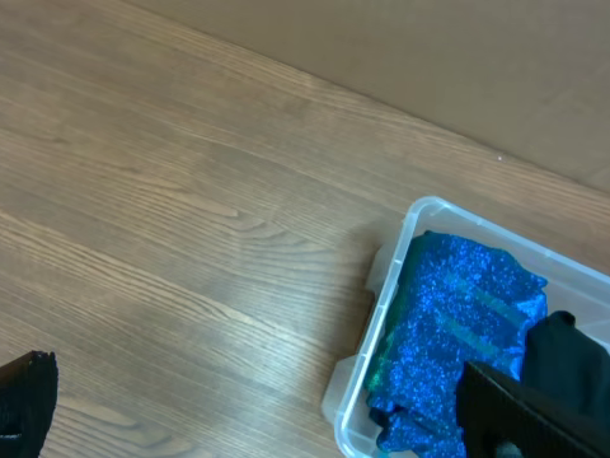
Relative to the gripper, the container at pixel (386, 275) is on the right.
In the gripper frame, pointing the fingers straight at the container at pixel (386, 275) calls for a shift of 13.6 cm to the right and 15.7 cm down.
